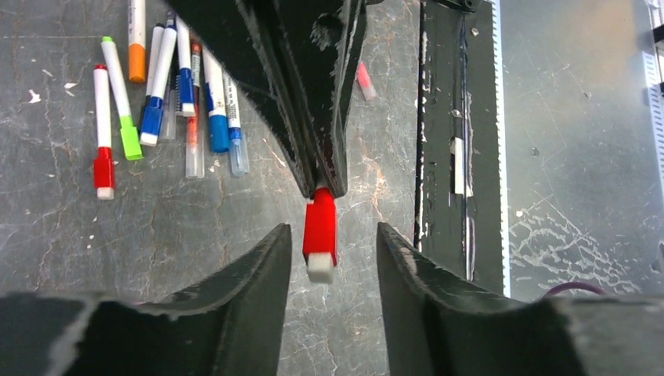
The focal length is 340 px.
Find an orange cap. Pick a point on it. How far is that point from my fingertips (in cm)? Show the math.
Where the fingertips would meet: pixel (332, 231), depth ≈ 14.9 cm
Orange cap: pixel (137, 50), depth ≈ 28.5 cm
Forward = object depth - fingertip depth = 28.5 - 14.9 = 13.6 cm
Right of the fingertips ≈ -16.8 cm
Down from the fingertips ≈ -13.6 cm
Distance = sqrt(forward^2 + right^2 + down^2) = sqrt(13.6^2 + (-16.8)^2 + (-13.6)^2) = 25.5 cm
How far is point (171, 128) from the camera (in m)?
0.288
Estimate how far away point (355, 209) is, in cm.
34.4
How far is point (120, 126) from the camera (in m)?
0.279
